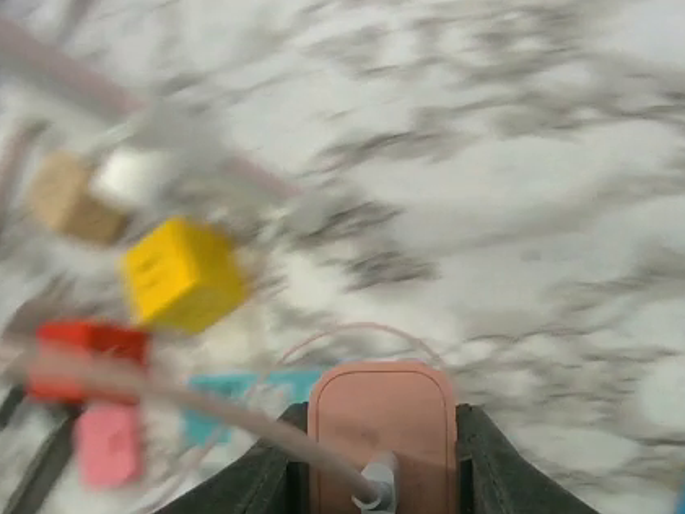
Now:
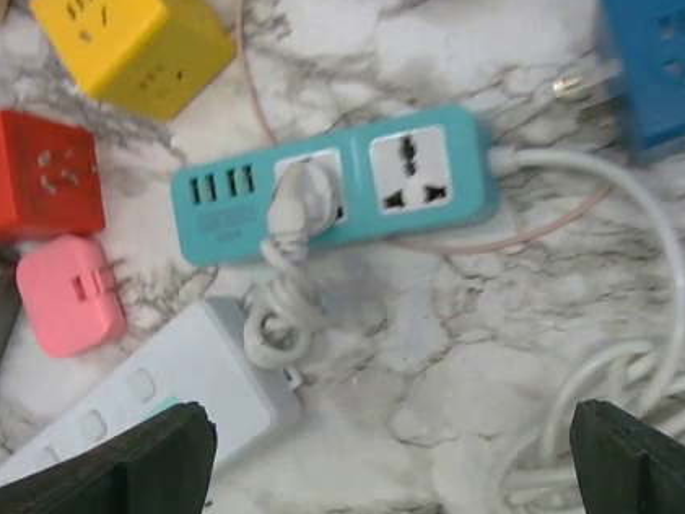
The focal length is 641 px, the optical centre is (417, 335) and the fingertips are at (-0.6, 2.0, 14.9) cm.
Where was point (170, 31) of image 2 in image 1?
[198, 291]
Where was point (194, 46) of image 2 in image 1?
[217, 296]
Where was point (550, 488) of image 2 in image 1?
out of view
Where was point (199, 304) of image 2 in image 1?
[188, 473]
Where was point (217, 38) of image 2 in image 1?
[233, 289]
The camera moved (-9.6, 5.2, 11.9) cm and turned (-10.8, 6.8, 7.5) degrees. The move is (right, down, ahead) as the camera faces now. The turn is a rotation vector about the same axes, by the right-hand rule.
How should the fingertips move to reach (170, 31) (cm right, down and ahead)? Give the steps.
Same point in image 1: (198, 291)
Lens distortion: small
With the camera's turn undone = (198, 291) rotated by (10.8, -6.8, -7.5) degrees = (89, 198)
Parallax in y = 198 − 31 = 167 px
Pixels from centre = 198 − 335 = -137 px
Depth = (focal length × move down − pixels from centre × move ahead) / parallax = (641 × 5.2 − (-137) × 11.9) / 167 = (3333.2 − (-1630.3)) / 167 = 4963.5 / 167 = 29.7 cm
Right of the camera ≈ -11.6 cm
Down from the camera ≈ -14.2 cm
Offset = (right, down, depth) − fingertips = (-11.6, -14.2, 29.7) − (-0.6, 2.0, 14.9) = (-11.0, -16.2, 14.8) cm
Between the fingers? no
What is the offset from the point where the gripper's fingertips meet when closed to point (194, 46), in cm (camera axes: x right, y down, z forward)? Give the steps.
Same point in image 1: (217, 296)
Lens distortion: small
With the camera's turn undone = (217, 296) rotated by (10.8, -6.8, -7.5) degrees = (111, 201)
Parallax in y = 201 − 46 = 155 px
Pixels from centre = 201 − 335 = -134 px
Depth = (focal length × move down − pixels from centre × move ahead) / parallax = (641 × 5.2 − (-134) × 11.9) / 155 = (3333.2 − (-1594.6)) / 155 = 4927.8 / 155 = 31.8 cm
Right of the camera ≈ -11.2 cm
Down from the camera ≈ -14.4 cm
Offset = (right, down, depth) − fingertips = (-11.2, -14.4, 31.8) − (-0.6, 2.0, 14.9) = (-10.6, -16.4, 16.9) cm
Between the fingers? no
